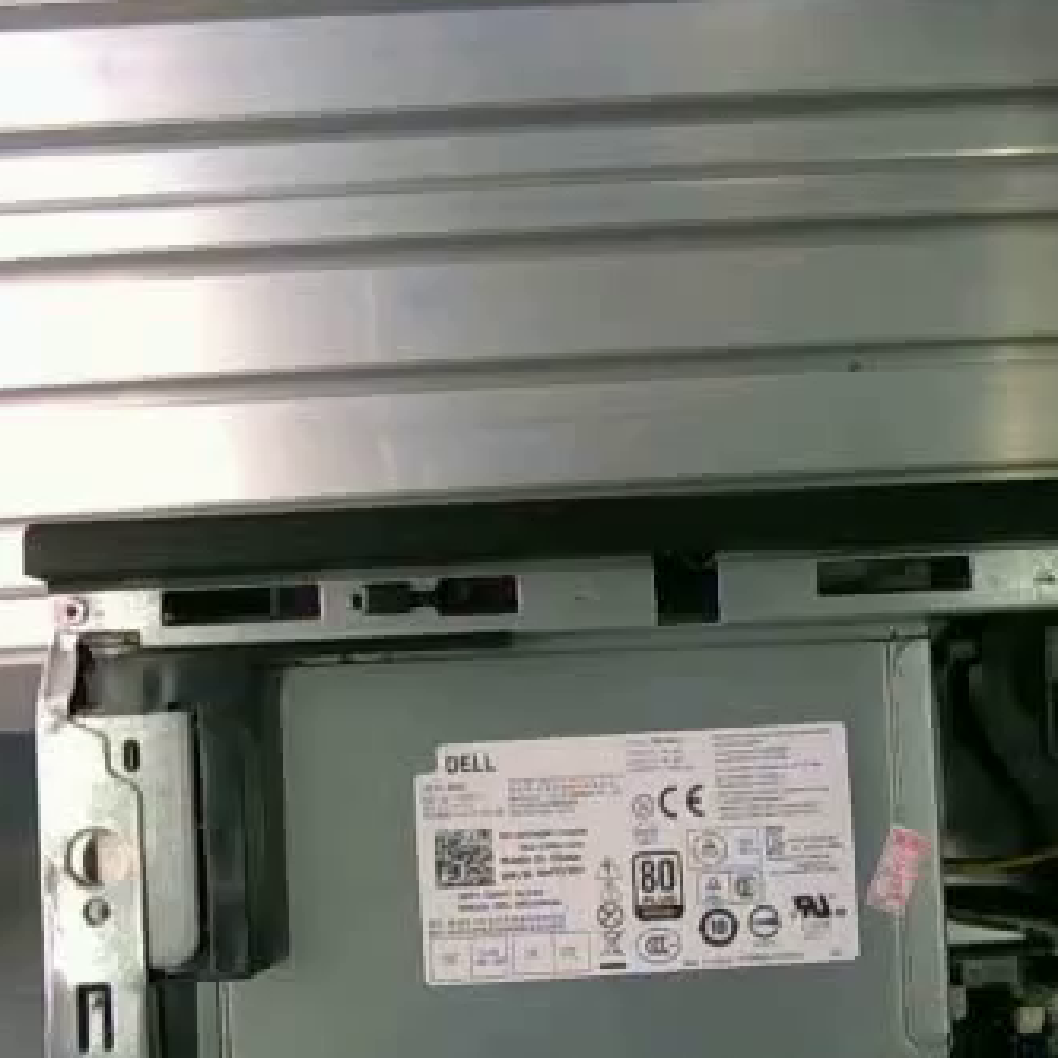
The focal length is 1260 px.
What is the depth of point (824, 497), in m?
0.21
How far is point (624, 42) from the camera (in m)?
0.39
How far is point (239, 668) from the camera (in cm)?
21.7
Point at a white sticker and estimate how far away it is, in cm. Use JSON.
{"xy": [675, 849], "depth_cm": 22.3}
